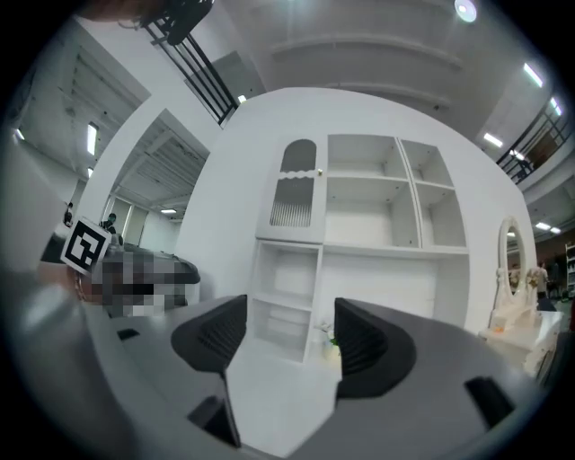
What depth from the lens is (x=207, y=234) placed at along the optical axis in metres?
1.029

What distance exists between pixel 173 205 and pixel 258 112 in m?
4.110

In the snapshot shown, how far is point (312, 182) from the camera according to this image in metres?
0.588

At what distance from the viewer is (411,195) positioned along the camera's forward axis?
18.16 inches

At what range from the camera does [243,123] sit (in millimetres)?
1450

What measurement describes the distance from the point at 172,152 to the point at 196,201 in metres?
1.467

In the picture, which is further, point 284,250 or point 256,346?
point 284,250

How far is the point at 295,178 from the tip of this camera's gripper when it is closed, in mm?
599

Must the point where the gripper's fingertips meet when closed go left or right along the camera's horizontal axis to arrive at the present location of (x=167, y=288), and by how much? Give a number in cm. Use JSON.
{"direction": "left", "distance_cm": 58.2}

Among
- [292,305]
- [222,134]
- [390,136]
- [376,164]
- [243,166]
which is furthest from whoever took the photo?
[222,134]

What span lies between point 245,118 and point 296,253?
6.351ft

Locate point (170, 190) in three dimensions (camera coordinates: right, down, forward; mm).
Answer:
(-3269, -1133, 2938)

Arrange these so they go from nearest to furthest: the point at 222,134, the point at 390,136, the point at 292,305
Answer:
the point at 292,305
the point at 390,136
the point at 222,134

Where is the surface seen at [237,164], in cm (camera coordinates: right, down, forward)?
(-49.2, -63.6, 117.8)

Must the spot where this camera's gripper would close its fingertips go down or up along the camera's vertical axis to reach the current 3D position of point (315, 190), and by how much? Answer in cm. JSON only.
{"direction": "up", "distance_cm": 22.9}

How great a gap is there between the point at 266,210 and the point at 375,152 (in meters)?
0.770

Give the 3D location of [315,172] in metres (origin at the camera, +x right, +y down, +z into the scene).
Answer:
(0.126, -0.277, 0.598)

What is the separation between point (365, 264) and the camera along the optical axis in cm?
66.8

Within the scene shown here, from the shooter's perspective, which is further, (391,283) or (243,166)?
(243,166)

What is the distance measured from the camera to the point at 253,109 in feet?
5.023

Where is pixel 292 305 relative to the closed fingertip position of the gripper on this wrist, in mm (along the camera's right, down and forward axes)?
(20, 235, 381)

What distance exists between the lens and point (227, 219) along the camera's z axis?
3.305 ft

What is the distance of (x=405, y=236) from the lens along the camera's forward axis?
20.19 inches

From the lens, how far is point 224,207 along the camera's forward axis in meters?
1.060

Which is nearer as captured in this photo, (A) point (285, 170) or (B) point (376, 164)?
(A) point (285, 170)

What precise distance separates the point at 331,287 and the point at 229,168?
4.365 ft

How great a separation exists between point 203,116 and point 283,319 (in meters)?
2.271
